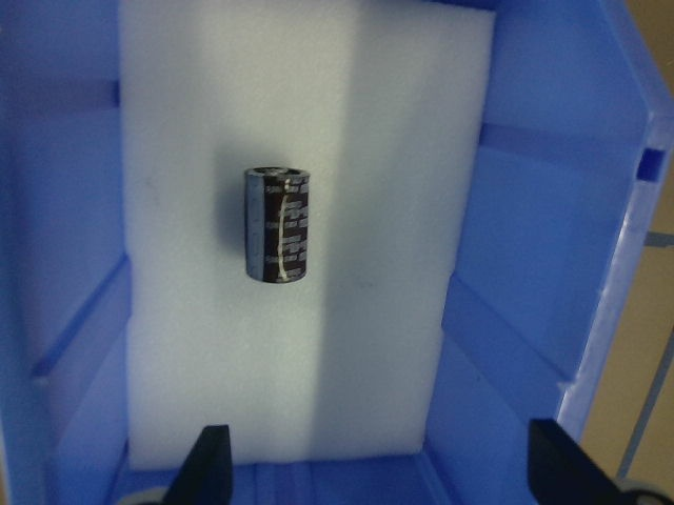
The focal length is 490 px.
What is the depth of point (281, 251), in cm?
23.4
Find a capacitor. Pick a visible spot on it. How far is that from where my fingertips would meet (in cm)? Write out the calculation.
Where the fingertips would meet: pixel (376, 432), depth: about 16.0 cm
Capacitor: pixel (277, 189), depth: about 22.4 cm
Forward = object depth - fingertip depth = 22.4 - 16.0 = 6.4 cm
Right of the fingertips: about -4.1 cm
Down from the fingertips: about -8.7 cm
Total distance = sqrt(forward^2 + right^2 + down^2) = sqrt(6.4^2 + (-4.1)^2 + (-8.7)^2) = 11.6 cm
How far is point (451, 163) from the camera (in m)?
0.27
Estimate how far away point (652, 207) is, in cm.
17.9
